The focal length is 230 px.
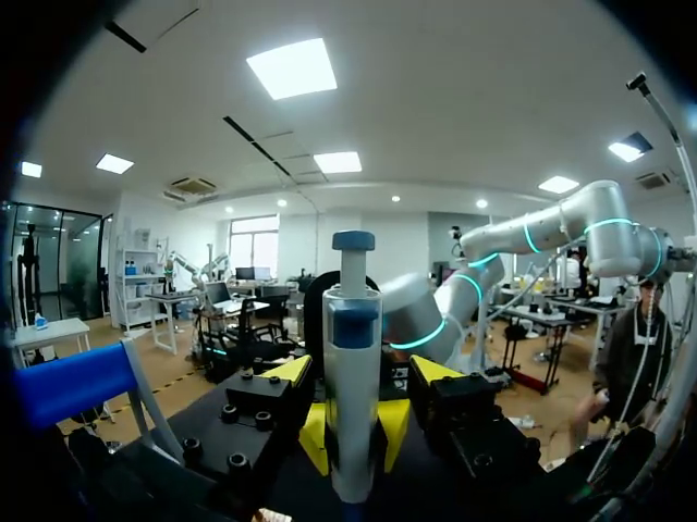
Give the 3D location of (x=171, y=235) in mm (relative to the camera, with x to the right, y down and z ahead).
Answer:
(-4097, -803, 3780)

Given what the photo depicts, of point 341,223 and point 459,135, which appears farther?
point 341,223

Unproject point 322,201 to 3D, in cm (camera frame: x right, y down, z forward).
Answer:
(-75.2, -146.2, 461.1)

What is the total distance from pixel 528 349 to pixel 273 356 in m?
3.34

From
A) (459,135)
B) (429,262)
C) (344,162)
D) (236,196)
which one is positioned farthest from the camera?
(429,262)

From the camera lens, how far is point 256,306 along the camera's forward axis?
2220 mm

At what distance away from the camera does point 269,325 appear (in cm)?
180.8

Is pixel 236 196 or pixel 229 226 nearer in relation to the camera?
pixel 236 196

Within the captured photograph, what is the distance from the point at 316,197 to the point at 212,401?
14.019 feet

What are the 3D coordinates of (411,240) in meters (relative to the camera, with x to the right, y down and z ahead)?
(1.206, -0.725, 5.254)

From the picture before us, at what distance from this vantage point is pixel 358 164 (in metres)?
3.00

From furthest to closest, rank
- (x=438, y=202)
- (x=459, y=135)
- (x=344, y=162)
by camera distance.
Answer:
(x=438, y=202) > (x=344, y=162) > (x=459, y=135)

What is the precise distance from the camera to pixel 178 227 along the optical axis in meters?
3.98

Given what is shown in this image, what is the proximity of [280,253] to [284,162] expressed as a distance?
2900mm

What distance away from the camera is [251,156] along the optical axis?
2551 mm

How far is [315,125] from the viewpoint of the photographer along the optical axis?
2.07 meters

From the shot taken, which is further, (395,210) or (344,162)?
(395,210)

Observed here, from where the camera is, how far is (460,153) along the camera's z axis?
256.4cm

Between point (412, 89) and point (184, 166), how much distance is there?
312.9 cm

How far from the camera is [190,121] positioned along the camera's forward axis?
1479 mm

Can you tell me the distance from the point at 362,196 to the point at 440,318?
14.007 ft

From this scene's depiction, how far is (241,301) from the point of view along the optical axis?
2.22 m

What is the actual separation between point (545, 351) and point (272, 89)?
434.6 centimetres
